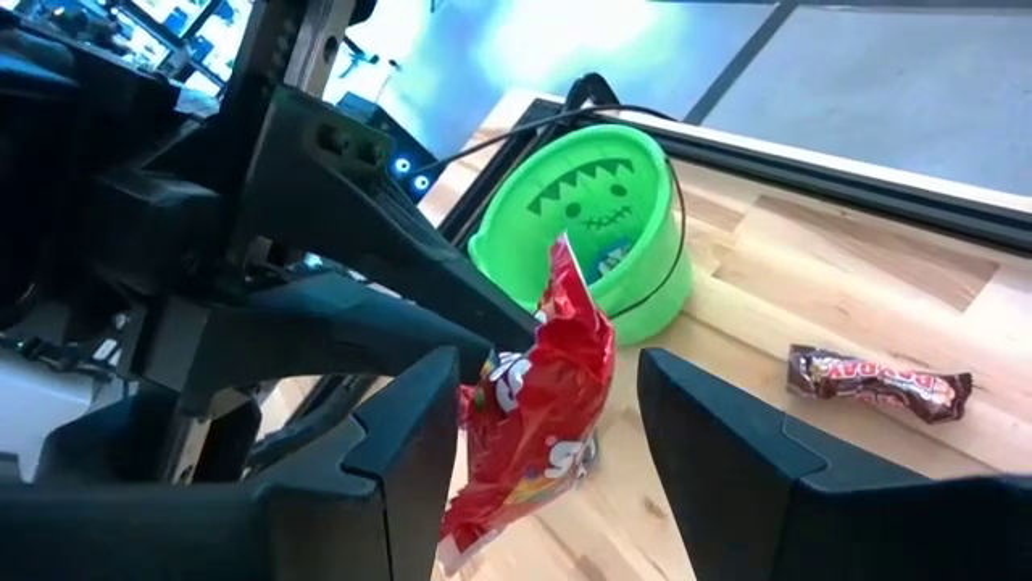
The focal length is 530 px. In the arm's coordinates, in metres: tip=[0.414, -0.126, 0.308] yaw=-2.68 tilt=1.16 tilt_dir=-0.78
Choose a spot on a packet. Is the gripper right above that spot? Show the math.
Packet: pixel (540, 396)
Going straight down, the gripper lands at: (564, 376)
Error right in the image ≈ 0.000 m
Error up in the image ≈ -0.008 m
Image right, in the arm's axes = (cos(yaw), sin(yaw)) = (cos(-2.68), sin(-2.68)) = (-0.895, -0.445)
Image up, in the arm's axes = (-sin(yaw), cos(yaw)) = (0.445, -0.895)
Move = error right × image right + error up × image up = 0.000 × (-0.895, -0.445) + (-0.008) × (0.445, -0.895) = (-0.004, 0.007) m
Goal = tip + move = (0.414, -0.126) + (-0.004, 0.007) = (0.410, -0.119) m
Distance to move = √((-0.004)² + 0.007²) = 0.008 m
Lined up (within 0.02 m)? 0.008 < 0.02, so yes
